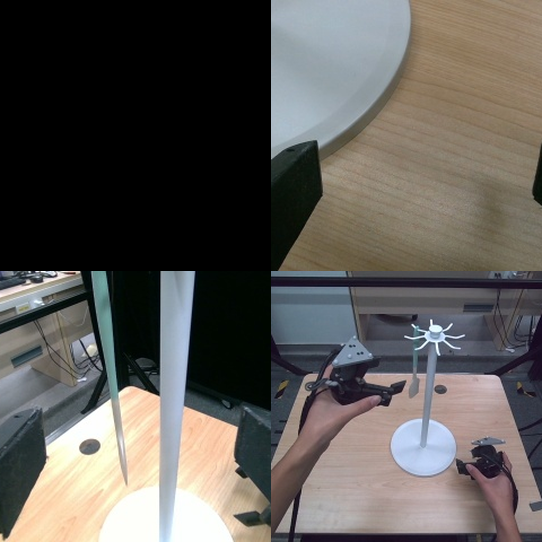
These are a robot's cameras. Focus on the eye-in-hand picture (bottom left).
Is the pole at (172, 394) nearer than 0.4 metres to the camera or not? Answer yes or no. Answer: yes
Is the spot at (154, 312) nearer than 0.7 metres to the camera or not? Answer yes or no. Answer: no
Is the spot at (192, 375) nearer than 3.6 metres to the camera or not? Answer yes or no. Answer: yes
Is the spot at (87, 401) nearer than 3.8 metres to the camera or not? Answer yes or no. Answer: yes
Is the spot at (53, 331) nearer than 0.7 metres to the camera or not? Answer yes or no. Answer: no
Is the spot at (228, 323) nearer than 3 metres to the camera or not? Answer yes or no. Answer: yes
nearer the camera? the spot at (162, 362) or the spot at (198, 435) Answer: the spot at (162, 362)
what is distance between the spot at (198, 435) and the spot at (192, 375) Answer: 1.03 metres
